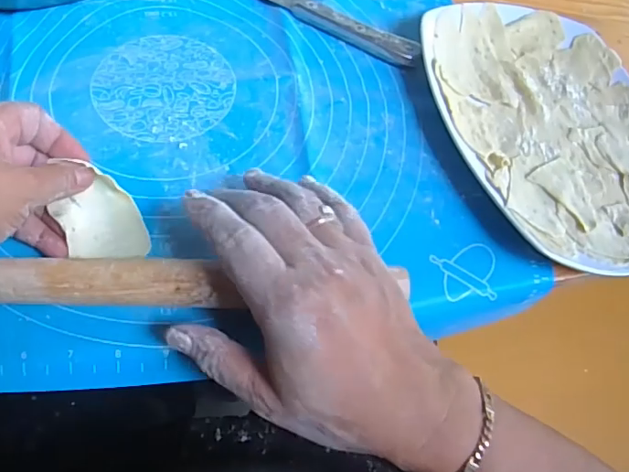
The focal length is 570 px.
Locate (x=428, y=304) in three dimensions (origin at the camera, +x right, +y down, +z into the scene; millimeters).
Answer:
(68, 38, 327)

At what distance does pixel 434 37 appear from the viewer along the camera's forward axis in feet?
1.285

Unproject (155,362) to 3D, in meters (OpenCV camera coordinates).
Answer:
(-0.082, 0.066, 0.279)

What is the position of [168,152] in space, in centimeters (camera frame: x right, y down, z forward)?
(-8.6, -5.2, 33.1)

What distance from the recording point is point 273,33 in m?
0.391

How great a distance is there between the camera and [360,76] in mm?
391

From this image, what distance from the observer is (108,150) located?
0.325 meters

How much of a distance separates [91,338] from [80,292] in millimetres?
28

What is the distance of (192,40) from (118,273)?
0.638ft

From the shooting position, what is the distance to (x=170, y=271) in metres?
0.270

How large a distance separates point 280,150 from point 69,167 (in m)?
0.130

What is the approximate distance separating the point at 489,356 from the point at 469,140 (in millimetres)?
363

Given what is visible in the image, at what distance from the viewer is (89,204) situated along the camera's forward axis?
293 millimetres

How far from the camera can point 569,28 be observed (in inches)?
17.84

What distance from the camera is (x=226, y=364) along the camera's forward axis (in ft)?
0.818

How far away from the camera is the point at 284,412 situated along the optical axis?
0.240 meters
